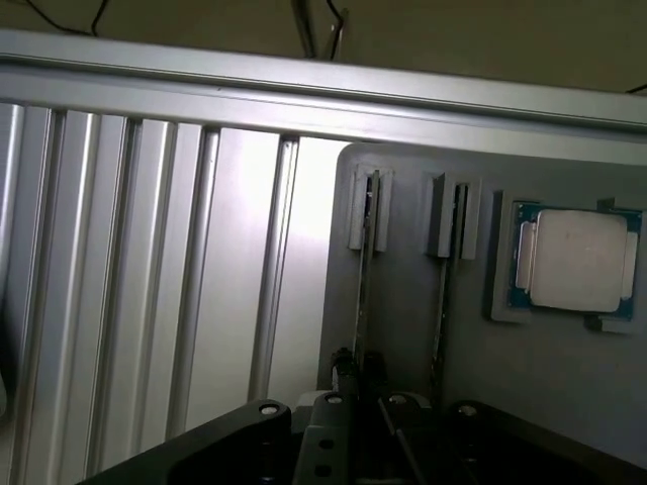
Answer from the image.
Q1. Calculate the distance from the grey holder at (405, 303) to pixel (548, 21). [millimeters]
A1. 1162 mm.

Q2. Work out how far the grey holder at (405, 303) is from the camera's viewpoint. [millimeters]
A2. 185 mm.

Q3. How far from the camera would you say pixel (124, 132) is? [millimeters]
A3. 198 mm.

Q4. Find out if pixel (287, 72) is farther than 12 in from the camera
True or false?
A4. False.

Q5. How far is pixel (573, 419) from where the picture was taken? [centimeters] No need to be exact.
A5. 18 cm.

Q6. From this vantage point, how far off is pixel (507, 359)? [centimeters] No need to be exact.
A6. 18 cm.

